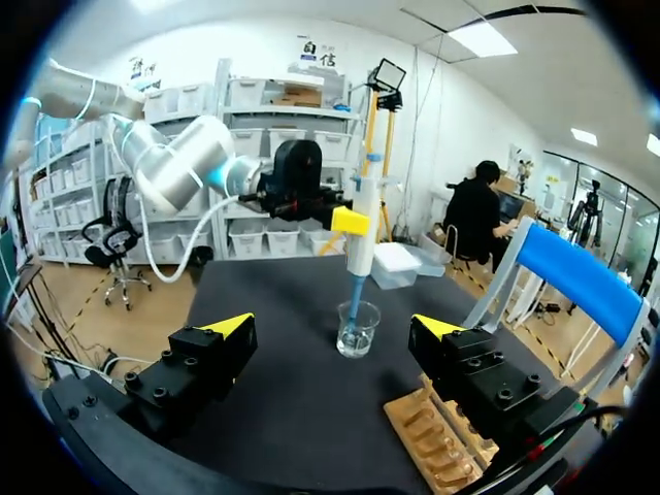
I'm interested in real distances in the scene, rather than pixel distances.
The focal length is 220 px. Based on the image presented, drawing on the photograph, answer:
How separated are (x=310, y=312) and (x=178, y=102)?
1.827m

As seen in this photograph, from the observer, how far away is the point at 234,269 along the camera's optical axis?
0.531 metres

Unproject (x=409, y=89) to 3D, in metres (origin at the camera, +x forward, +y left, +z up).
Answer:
(1.994, -0.888, 1.786)

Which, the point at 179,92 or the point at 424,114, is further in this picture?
the point at 424,114

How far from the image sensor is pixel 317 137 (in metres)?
1.537

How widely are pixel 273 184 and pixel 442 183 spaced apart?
2.915 metres

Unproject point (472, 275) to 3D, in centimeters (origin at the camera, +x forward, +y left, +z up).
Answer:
(208.2, -156.3, -39.4)

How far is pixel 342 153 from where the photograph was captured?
5.450 ft

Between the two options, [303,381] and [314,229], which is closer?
[303,381]

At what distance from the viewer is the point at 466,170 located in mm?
2685

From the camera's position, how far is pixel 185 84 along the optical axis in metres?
1.341

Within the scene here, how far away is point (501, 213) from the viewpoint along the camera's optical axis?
1650 millimetres

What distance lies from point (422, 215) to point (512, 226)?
1.460 meters

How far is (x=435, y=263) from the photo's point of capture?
0.574 m

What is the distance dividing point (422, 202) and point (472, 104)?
1824 mm

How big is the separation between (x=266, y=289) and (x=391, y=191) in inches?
88.64

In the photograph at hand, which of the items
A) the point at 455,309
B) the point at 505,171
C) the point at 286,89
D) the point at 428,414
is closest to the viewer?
the point at 428,414

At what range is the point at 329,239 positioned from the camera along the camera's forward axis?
2062 millimetres

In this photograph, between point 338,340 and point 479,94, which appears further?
point 479,94

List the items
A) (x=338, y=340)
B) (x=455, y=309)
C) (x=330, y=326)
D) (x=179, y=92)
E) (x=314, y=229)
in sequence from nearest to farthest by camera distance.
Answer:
(x=338, y=340), (x=330, y=326), (x=455, y=309), (x=179, y=92), (x=314, y=229)

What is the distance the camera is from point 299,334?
369 millimetres

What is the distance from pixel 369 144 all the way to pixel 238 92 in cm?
110.0

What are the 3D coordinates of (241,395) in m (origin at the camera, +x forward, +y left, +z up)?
(0.236, 0.134, -0.224)
